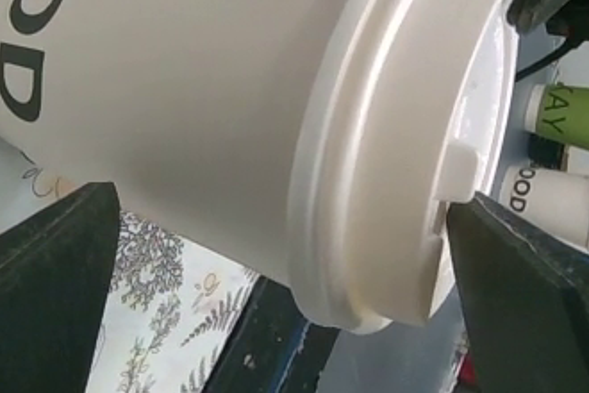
Which should a helper touch first if told to work through the objects from left to right in this photo, the cup or the white lid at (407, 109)?
the cup
If the camera turned toward the white lid and badly overshot, from which edge of the view would the white lid leave, right or left?
left
